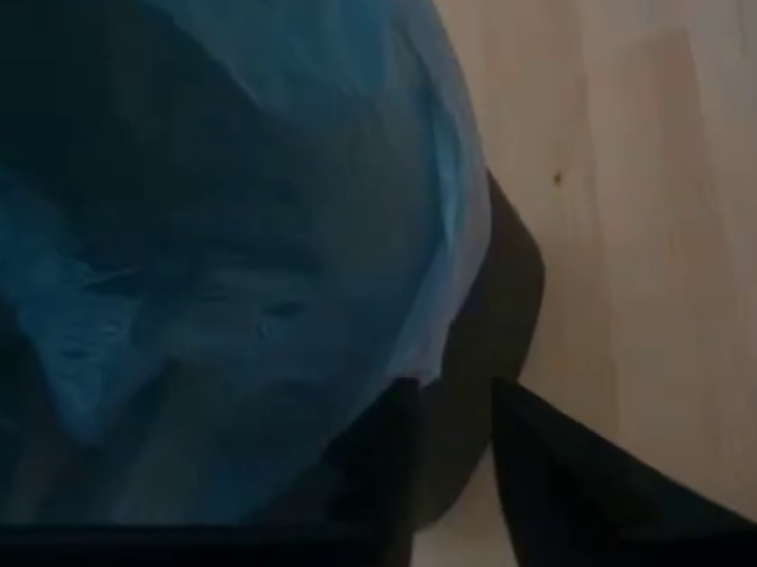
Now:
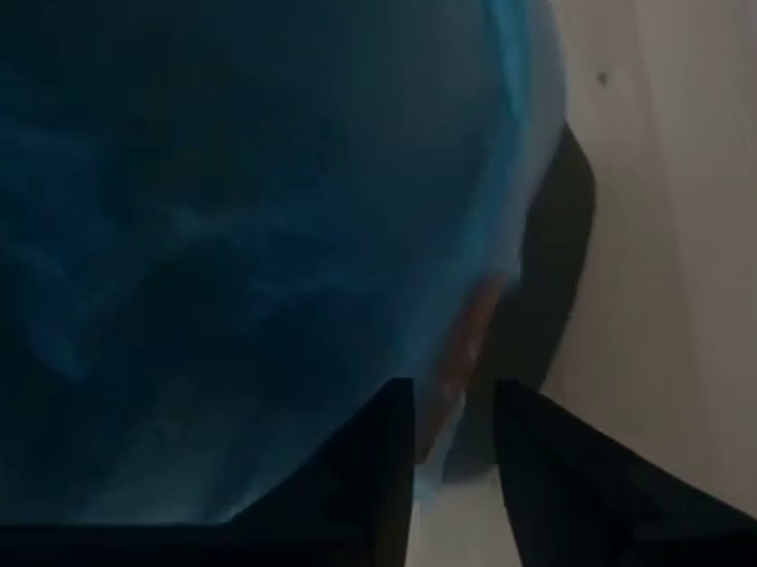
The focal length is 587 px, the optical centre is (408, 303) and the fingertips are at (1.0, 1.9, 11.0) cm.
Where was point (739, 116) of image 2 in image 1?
[670, 222]
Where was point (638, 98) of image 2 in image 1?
[587, 193]
